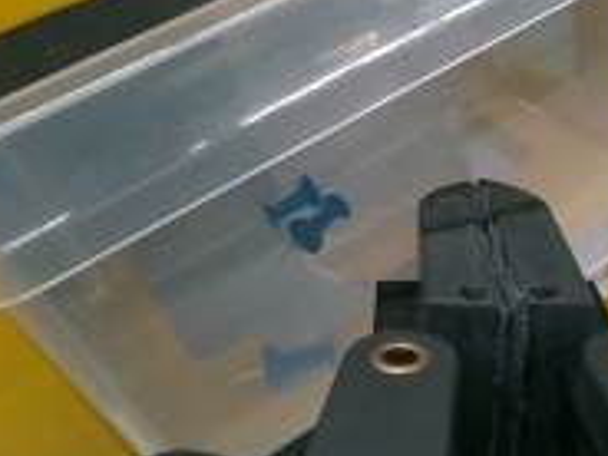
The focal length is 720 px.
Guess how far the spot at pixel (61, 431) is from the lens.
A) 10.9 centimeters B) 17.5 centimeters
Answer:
A
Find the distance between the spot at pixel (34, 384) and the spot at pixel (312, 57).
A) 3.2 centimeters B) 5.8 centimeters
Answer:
B
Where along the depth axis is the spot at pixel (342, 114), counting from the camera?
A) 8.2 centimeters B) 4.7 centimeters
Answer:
A
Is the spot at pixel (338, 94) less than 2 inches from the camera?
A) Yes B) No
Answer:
B
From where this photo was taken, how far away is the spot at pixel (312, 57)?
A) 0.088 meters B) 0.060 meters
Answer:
A
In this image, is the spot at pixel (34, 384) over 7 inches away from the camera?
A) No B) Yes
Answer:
A
